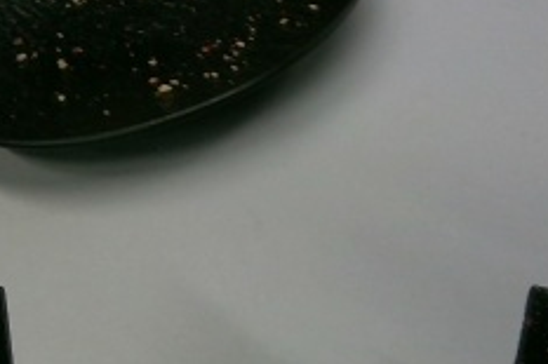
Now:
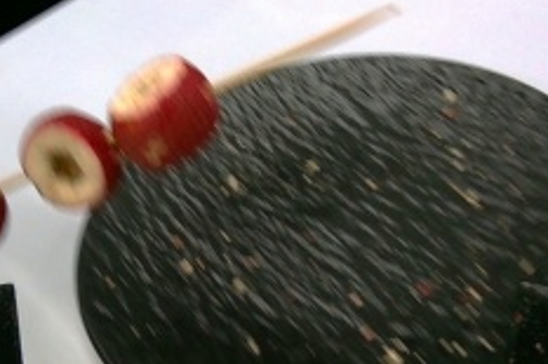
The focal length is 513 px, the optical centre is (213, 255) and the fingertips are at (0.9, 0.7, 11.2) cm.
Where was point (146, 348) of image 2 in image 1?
out of view
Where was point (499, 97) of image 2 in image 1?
out of view
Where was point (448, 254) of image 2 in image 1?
[235, 16]
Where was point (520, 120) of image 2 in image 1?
out of view
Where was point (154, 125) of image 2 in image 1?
out of view
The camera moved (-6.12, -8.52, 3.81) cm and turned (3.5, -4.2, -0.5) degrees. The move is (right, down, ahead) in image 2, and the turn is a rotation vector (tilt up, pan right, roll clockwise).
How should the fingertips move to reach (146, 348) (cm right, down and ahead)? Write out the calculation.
In image 1: out of view, so can't triangulate
Depth by eye ≈ 18.7 cm
Right of the camera = (x − centre x) × depth ÷ focal length = (146 − 213) × 18.7 ÷ 513 = -2.4 cm
Down from the camera = (y − centre y) × depth ÷ focal length = (348 − 255) × 18.7 ÷ 513 = 3.4 cm
Offset = (right, down, depth) − fingertips = (-2.4, 3.4, 18.7) − (0.9, 0.7, 11.2) = (-3.3, 2.7, 7.5) cm
Would closing now pinch that exact spot? no
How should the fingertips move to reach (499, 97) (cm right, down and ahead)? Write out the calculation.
In image 1: out of view, so can't triangulate
Depth by eye ≈ 21.7 cm
Right of the camera ≈ 12.2 cm
Down from the camera ≈ -6.8 cm
Offset = (right, down, depth) − fingertips = (12.2, -6.8, 21.7) − (0.9, 0.7, 11.2) = (11.3, -7.5, 10.5) cm
Would closing now pinch that exact spot? no
